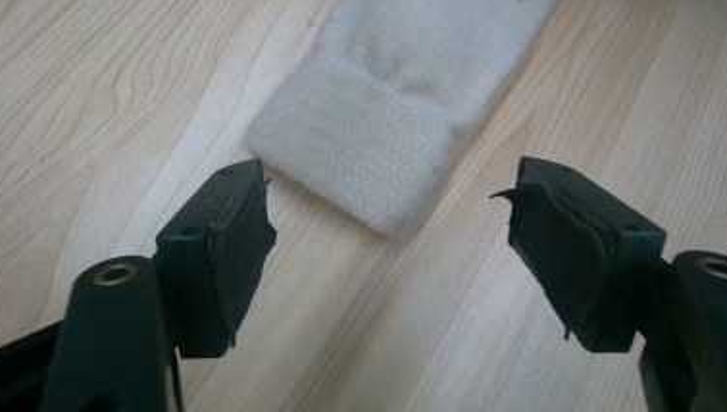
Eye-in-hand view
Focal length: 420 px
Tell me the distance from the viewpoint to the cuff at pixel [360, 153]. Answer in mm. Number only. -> 162
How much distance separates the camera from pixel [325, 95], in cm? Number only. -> 17.0
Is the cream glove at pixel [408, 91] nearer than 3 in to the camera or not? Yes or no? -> No.
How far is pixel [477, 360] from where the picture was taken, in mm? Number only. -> 156
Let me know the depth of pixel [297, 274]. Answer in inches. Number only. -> 6.3
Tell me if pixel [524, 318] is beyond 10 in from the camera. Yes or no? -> No.
